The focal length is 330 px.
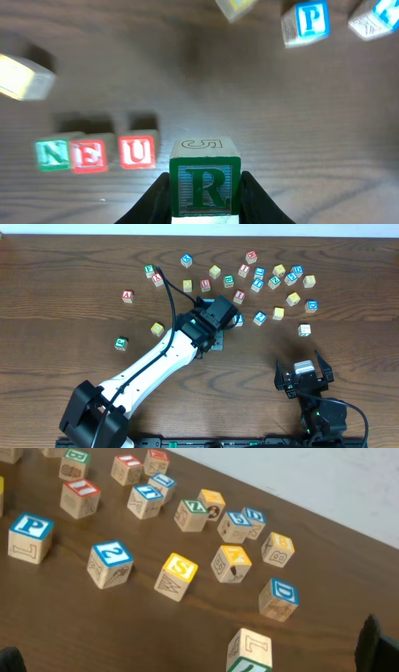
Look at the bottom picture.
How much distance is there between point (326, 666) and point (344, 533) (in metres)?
0.338

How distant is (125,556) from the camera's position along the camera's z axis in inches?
11.93

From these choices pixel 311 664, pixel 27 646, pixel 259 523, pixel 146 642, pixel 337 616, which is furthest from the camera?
pixel 259 523

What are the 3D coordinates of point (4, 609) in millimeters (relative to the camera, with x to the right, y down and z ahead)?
(-153, 39, 253)

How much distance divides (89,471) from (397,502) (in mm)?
523

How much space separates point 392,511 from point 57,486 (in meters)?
0.562

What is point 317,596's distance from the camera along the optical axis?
0.431 metres

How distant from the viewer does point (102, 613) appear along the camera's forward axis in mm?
286

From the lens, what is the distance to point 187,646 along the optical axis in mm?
297

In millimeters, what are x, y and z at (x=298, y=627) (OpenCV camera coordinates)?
(108, 74, 372)

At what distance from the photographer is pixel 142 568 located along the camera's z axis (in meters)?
0.346

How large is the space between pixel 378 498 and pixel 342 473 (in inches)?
3.25

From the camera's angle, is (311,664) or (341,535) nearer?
(311,664)

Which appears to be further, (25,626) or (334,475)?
(334,475)

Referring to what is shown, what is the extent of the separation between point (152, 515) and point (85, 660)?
216 mm

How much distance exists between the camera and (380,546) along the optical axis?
2.049 ft

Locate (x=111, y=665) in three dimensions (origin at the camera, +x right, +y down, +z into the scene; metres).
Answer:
(-0.068, 0.081, 0.255)

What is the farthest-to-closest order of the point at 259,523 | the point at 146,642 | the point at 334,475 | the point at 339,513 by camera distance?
the point at 339,513 → the point at 334,475 → the point at 259,523 → the point at 146,642

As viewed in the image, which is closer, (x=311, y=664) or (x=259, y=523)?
(x=311, y=664)

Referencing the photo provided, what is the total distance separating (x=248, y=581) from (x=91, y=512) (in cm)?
20.1

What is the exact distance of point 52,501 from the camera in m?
0.368

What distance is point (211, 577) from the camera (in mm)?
378

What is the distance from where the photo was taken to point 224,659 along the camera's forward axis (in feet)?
0.989
